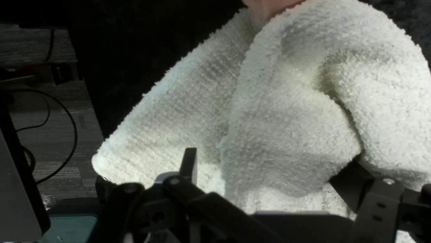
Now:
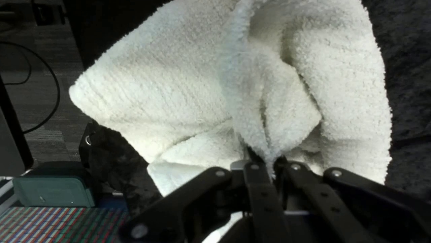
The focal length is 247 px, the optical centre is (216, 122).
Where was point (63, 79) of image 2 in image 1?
[79, 116]
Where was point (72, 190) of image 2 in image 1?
[89, 228]
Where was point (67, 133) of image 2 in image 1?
[83, 169]
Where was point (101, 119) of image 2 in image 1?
hidden
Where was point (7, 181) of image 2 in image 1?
hidden
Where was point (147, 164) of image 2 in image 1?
hidden
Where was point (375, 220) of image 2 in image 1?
on the gripper
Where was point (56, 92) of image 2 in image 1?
[72, 130]
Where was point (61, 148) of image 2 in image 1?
[78, 184]
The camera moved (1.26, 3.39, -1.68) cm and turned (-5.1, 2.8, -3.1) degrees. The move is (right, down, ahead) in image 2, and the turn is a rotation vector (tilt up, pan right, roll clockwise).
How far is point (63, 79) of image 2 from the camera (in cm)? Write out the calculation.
In image 1: (79, 116)
Lens distortion: small
Without the rotation = (79, 116) rotated by (5.1, -2.8, 3.1) degrees = (63, 85)
Parallax in y = 85 - 79 = 6 px, too small to triangulate
Estimated depth ~ 113.1 cm
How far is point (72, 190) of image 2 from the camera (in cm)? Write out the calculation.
In image 1: (89, 228)
Lens distortion: small
Without the rotation = (89, 228) rotated by (5.1, -2.8, 3.1) degrees = (73, 198)
Parallax in y = 198 - 190 = 8 px, too small to triangulate
Estimated depth ~ 120.7 cm
